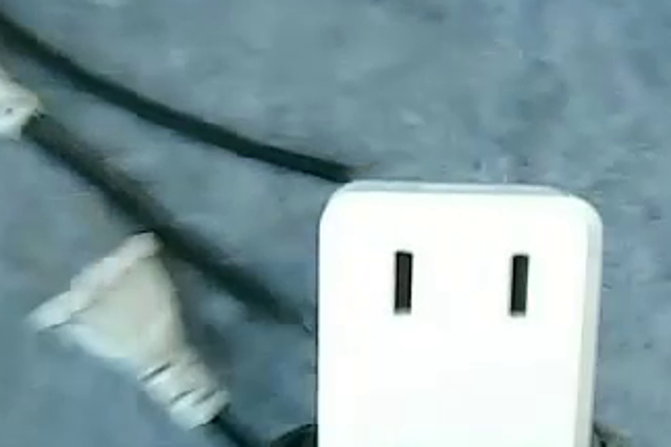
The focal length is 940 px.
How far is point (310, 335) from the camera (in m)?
0.204
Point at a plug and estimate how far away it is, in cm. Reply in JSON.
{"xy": [460, 294], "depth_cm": 11.1}
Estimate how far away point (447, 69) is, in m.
0.179
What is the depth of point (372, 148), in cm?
18.6
